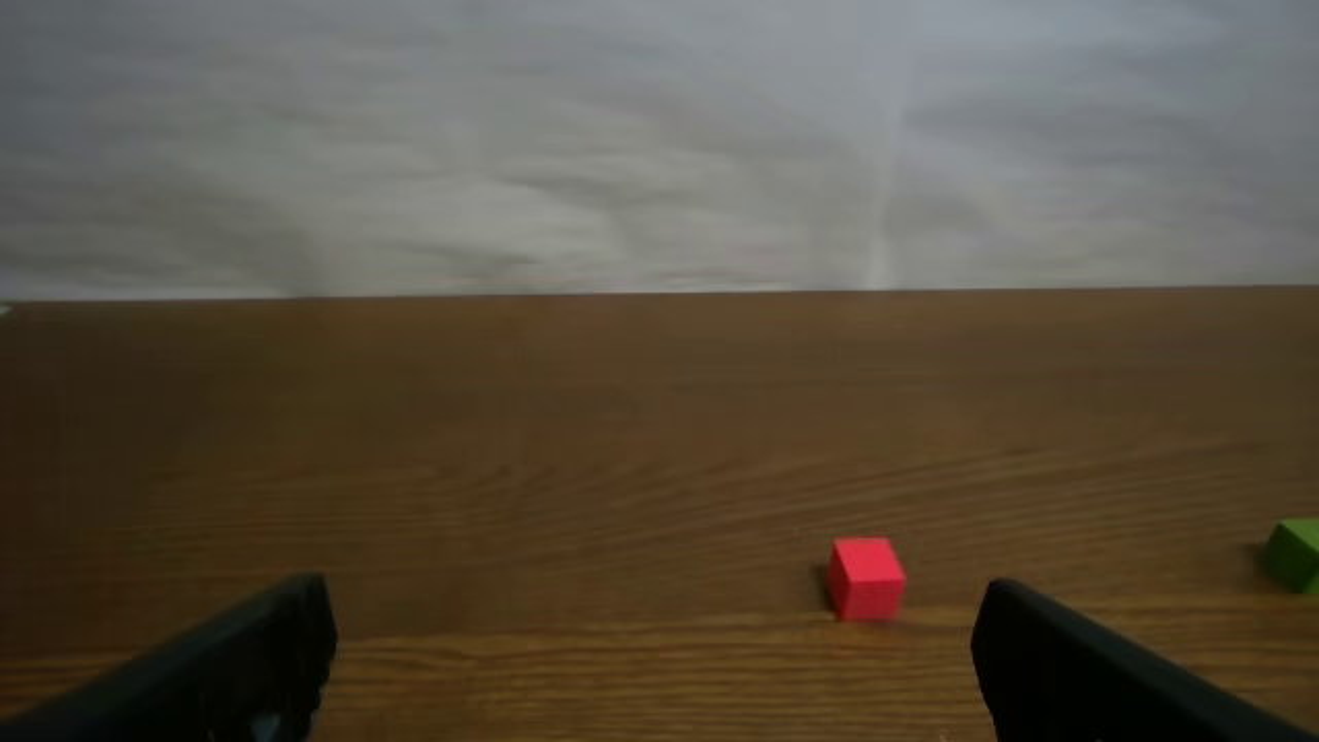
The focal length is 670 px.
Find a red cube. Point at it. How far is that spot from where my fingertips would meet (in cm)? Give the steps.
Where the fingertips would meet: pixel (646, 620), depth: about 9.6 cm
Red cube: pixel (868, 580), depth: about 30.1 cm
Forward = object depth - fingertip depth = 30.1 - 9.6 = 20.5 cm
Right of the fingertips: about 10.1 cm
Down from the fingertips: about 5.8 cm
Total distance = sqrt(forward^2 + right^2 + down^2) = sqrt(20.5^2 + 10.1^2 + 5.8^2) = 23.6 cm
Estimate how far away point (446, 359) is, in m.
0.529
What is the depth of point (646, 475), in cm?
40.2
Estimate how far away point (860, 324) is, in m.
0.590
